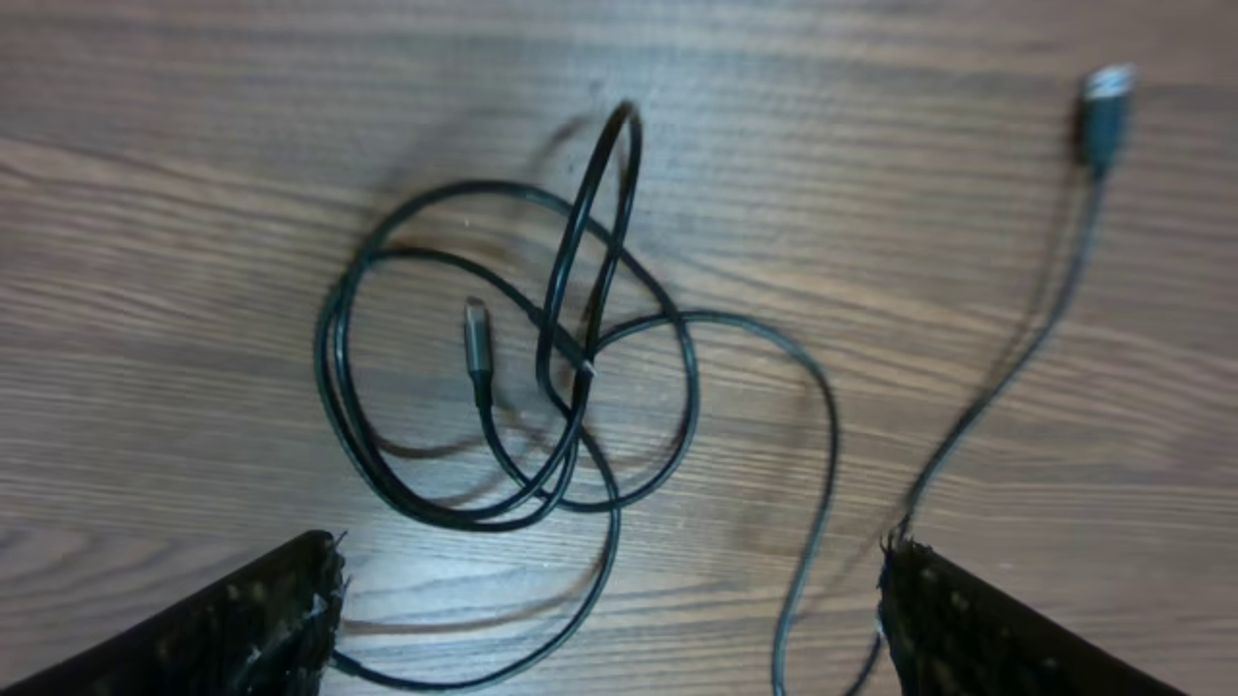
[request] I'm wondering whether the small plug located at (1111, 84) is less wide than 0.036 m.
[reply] yes
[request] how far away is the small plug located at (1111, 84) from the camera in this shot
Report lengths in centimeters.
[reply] 27.9 cm
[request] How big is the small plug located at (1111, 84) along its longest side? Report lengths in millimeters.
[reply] 46 mm
